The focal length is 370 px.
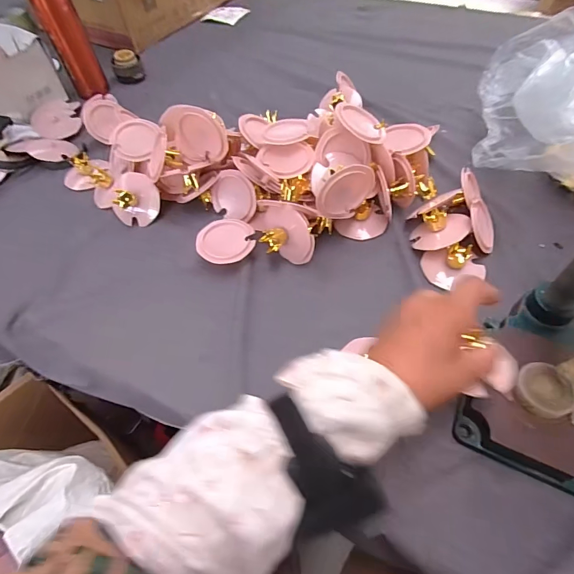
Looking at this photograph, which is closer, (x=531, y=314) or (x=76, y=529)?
(x=76, y=529)

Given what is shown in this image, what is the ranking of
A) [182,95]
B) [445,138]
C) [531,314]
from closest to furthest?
[531,314], [445,138], [182,95]

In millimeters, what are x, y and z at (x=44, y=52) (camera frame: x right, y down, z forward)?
(-459, -445, 699)

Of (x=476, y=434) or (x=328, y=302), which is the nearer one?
(x=476, y=434)

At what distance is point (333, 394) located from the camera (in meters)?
0.247

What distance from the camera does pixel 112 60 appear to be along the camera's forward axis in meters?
0.781

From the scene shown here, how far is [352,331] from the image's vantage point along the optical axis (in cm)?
42.5

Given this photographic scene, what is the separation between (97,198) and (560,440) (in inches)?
25.60

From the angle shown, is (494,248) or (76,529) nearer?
(76,529)

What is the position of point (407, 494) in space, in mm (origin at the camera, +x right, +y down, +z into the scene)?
(109, 186, 331)

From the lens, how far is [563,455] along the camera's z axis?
0.317 meters

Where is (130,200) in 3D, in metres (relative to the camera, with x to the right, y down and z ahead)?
(-0.222, -0.122, 0.523)

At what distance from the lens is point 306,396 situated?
0.846 ft

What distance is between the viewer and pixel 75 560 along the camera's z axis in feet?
0.636

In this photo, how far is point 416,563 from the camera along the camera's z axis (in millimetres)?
303

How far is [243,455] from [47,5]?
82.9cm

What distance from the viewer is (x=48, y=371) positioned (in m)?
0.451

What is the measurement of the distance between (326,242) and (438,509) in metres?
0.327

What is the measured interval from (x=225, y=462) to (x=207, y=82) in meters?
0.767

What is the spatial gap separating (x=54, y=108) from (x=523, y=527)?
927 millimetres

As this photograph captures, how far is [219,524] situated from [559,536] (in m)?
0.286

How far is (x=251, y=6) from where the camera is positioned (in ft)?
3.436

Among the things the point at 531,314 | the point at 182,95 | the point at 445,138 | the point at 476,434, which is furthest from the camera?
the point at 182,95
